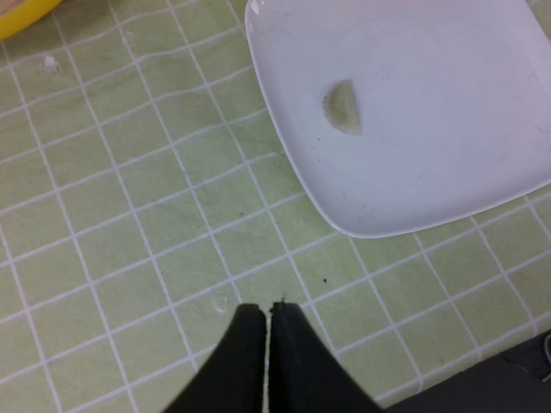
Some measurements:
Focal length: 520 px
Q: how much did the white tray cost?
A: can't tell from the photo
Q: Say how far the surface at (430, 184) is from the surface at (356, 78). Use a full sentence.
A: From the surface at (430, 184) to the surface at (356, 78) it is 108 mm.
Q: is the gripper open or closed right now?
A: it looks closed
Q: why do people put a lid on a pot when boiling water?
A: it keeps the heat in so the water boils faster.
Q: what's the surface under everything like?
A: it's a pale green surface with a grid of white lines.
